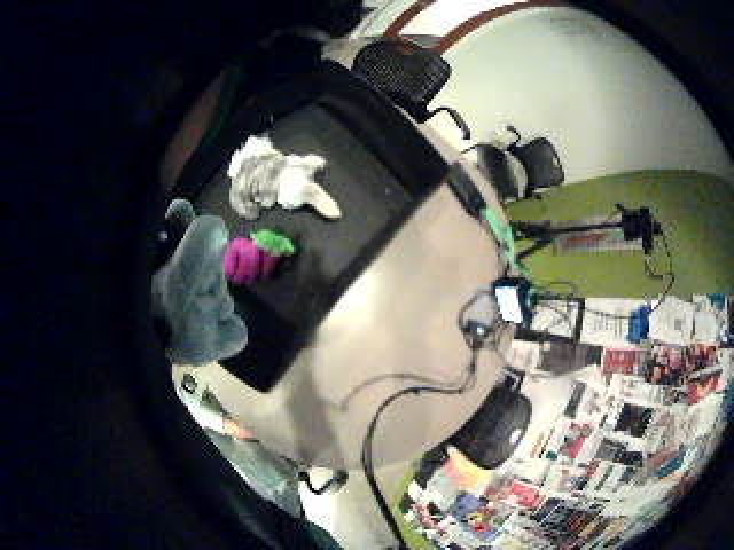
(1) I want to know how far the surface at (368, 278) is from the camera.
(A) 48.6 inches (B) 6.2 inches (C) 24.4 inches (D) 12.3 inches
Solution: (D) 12.3 inches
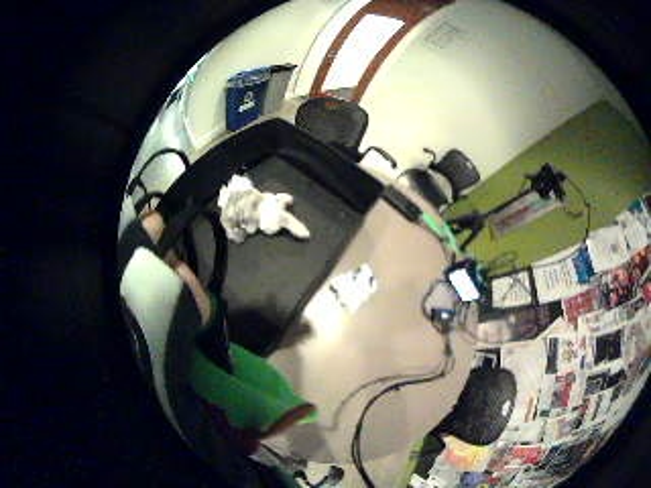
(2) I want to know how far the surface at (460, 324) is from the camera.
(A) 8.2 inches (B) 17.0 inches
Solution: (B) 17.0 inches
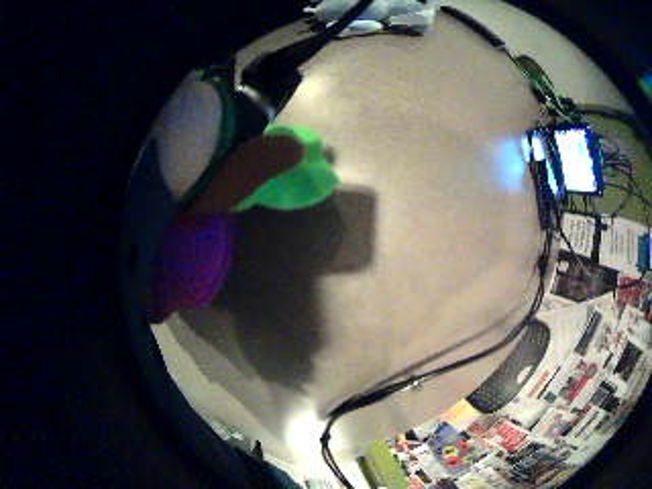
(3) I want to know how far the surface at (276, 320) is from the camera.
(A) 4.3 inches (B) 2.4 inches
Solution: (B) 2.4 inches
